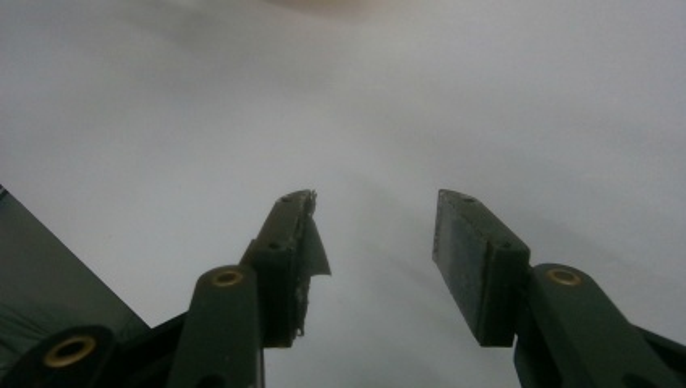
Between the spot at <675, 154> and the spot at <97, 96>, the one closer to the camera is the spot at <675, 154>.
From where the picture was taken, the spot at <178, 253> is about 17 cm away.
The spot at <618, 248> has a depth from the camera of 14 cm.
